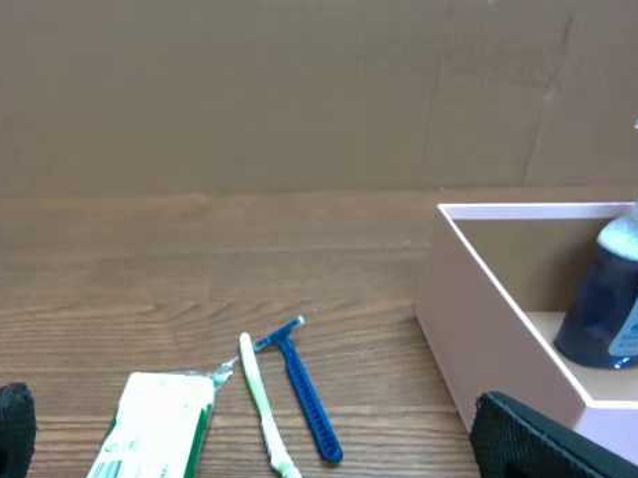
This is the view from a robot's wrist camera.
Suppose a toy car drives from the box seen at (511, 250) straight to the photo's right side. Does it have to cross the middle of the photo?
no
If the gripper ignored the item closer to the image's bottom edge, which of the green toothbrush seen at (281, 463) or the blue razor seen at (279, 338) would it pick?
the blue razor
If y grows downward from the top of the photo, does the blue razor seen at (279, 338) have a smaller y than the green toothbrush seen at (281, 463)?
yes
